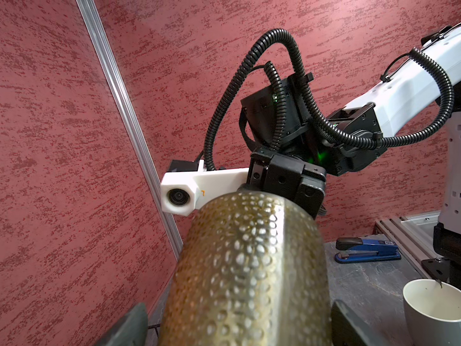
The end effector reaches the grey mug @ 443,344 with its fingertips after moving 30.8 centimeters to the right, 25.0 centimeters down and 12.7 centimeters forward.
